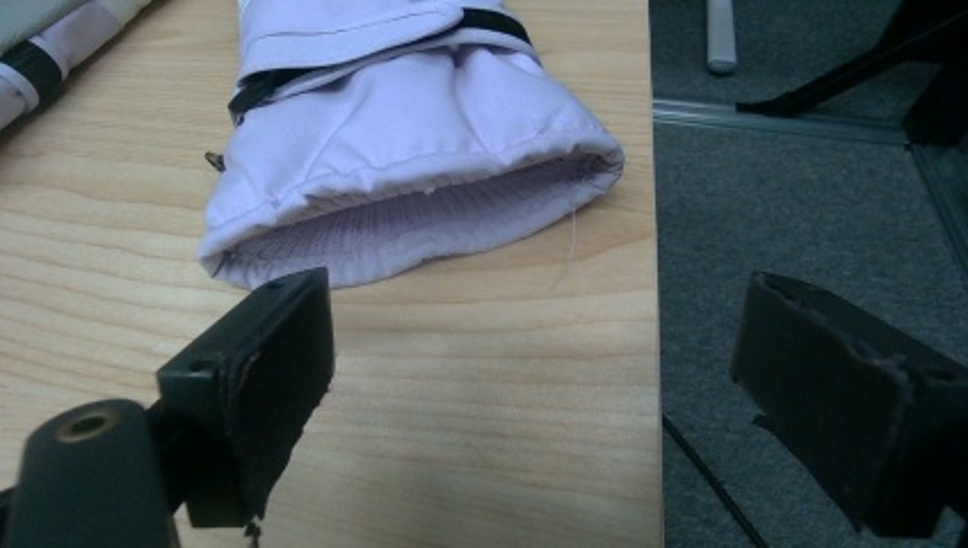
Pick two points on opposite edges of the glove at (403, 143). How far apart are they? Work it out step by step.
Physical span ≈ 10.7 cm
Opposite edges: (229, 143), (617, 143)
Apparent span = 617 - 229 = 388 px
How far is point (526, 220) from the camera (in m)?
0.149
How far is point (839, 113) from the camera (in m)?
1.192
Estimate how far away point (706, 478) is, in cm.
73.2
